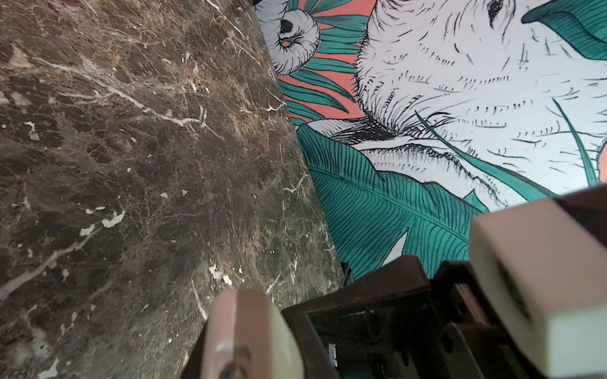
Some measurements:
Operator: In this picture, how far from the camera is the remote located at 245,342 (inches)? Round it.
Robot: The remote located at 245,342 sits about 2 in away.
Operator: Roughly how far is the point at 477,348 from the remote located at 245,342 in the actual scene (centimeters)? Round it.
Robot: It comes to 11 cm.
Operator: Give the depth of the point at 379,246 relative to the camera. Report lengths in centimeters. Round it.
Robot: The point at 379,246 sits about 77 cm away.
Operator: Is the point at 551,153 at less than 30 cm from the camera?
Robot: No
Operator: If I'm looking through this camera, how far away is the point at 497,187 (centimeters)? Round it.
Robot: The point at 497,187 sits about 69 cm away.
